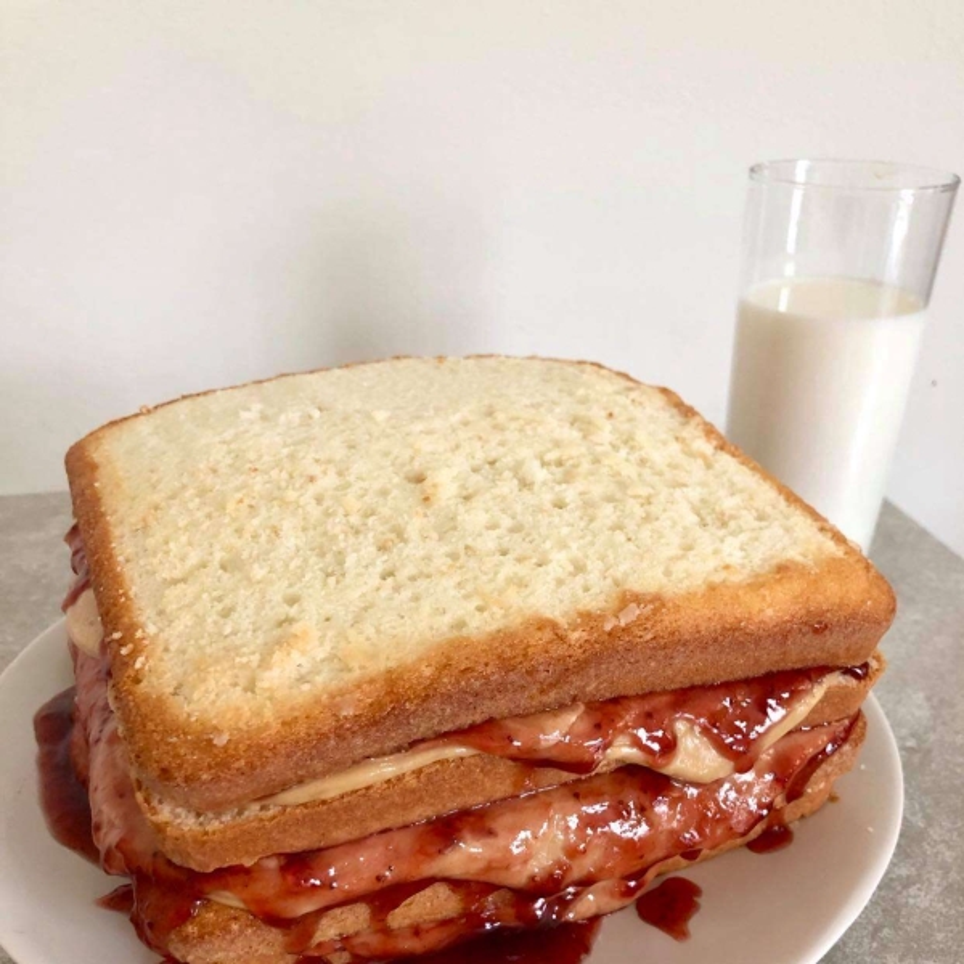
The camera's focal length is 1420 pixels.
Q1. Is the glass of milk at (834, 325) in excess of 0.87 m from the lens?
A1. Nope.

